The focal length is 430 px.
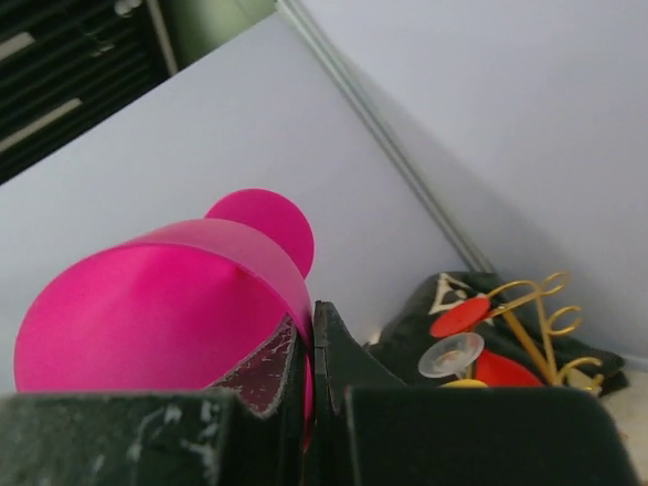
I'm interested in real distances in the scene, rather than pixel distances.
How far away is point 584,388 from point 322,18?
837 mm

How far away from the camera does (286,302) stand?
0.383ft

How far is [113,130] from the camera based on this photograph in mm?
839

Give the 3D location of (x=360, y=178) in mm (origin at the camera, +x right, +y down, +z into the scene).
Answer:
(77, -137, 919)

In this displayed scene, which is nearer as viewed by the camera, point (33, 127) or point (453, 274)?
point (453, 274)

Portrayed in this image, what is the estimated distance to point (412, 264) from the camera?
0.93 meters

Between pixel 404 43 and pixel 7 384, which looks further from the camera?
pixel 7 384

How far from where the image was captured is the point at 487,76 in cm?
61.5

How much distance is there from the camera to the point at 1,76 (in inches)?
86.31

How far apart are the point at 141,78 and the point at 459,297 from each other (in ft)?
10.01

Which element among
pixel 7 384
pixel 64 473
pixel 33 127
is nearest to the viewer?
pixel 64 473

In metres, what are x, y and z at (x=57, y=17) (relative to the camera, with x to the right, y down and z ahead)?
(-1.331, -1.129, 2.161)

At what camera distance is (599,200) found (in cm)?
58.0

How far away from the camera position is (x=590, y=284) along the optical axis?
707mm

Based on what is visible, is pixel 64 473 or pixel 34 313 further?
pixel 34 313

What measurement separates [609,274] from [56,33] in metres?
2.58

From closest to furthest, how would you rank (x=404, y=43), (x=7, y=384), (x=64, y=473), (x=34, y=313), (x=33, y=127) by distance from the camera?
(x=64, y=473) < (x=34, y=313) < (x=404, y=43) < (x=7, y=384) < (x=33, y=127)

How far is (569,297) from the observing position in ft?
2.56

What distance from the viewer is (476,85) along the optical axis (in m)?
0.64

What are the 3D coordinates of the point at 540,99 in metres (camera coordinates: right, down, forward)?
(0.282, -0.187, 0.561)

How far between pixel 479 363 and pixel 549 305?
0.43 metres

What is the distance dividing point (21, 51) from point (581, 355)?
8.719 ft

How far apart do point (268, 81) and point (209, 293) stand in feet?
2.64
